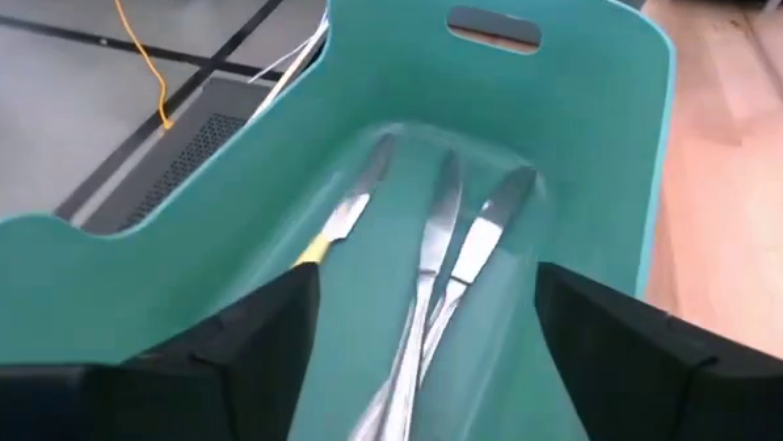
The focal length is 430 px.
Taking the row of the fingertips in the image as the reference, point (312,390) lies below it.
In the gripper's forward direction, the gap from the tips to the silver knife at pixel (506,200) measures 7 inches.
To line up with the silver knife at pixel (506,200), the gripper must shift right.
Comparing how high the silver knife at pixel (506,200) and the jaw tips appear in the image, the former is higher.
